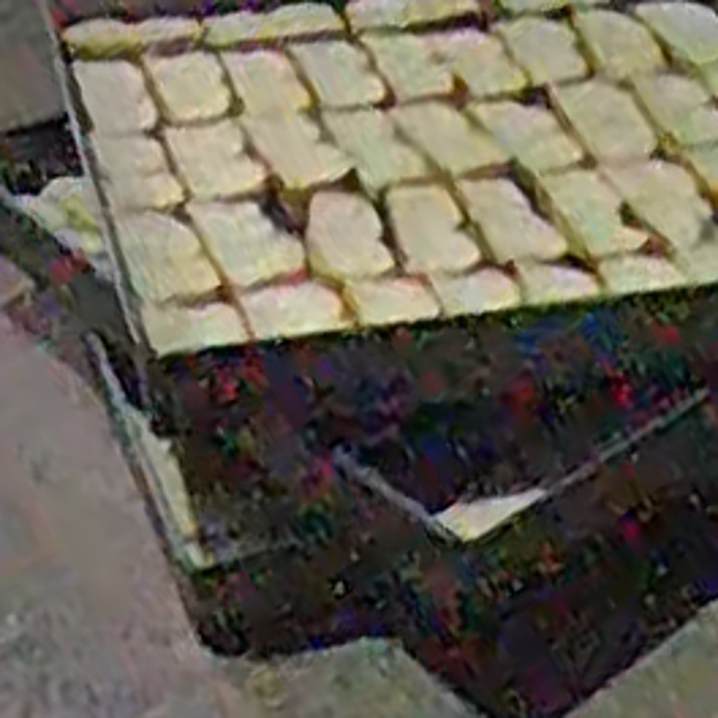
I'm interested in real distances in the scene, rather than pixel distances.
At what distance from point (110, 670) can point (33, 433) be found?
0.149 metres

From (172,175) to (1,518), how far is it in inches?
8.97

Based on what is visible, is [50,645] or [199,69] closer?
[50,645]

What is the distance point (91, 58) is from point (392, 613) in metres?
0.455

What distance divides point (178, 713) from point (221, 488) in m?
0.124

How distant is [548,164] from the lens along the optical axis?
1137 millimetres

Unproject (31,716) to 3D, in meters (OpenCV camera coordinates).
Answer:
(-0.177, 0.194, 0.968)

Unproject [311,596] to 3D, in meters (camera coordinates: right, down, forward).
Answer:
(-0.026, 0.132, 0.977)

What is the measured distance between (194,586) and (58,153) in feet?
1.235

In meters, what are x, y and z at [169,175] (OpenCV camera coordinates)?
(-0.114, -0.111, 1.076)

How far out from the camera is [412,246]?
1.039 meters

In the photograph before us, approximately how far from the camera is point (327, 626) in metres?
0.974

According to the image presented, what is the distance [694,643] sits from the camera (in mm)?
986

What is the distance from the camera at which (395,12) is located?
4.287 feet

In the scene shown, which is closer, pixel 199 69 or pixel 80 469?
pixel 80 469

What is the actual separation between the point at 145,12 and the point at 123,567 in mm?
431

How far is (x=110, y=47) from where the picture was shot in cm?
120.4

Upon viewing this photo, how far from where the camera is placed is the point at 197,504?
38.60 inches

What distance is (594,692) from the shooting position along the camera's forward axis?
3.185ft

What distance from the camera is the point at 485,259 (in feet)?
3.465
